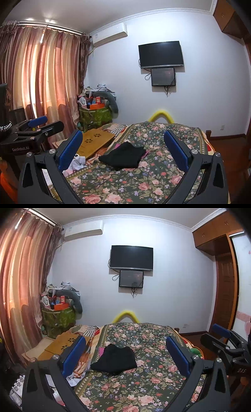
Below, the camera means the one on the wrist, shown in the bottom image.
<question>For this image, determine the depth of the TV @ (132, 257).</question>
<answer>Estimated at 1.454 m.</answer>
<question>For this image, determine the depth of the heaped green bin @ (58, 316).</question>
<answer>Estimated at 1.275 m.</answer>
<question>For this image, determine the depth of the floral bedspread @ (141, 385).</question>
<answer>Estimated at 0.323 m.</answer>
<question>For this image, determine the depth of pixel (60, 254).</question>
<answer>Estimated at 1.460 m.</answer>
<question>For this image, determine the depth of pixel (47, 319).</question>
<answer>Estimated at 1.282 m.</answer>
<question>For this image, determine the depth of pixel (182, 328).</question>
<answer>Estimated at 1.836 m.</answer>
